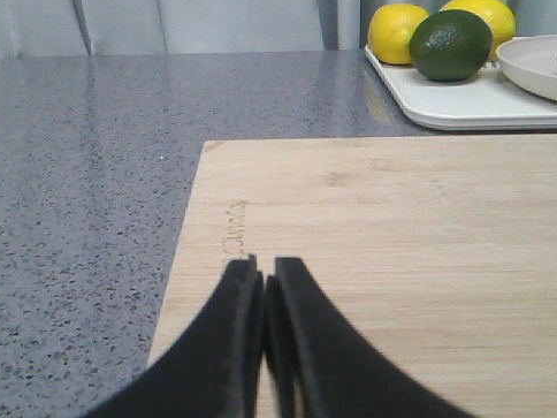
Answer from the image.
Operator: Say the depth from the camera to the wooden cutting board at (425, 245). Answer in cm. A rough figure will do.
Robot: 26 cm.
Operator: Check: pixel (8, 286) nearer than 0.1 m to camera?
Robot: No.
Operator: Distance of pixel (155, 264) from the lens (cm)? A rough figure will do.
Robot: 28 cm.
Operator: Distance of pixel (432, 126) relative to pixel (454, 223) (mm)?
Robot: 166 mm.
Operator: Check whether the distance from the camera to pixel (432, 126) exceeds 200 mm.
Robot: Yes.
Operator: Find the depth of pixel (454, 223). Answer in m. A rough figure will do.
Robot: 0.28 m.
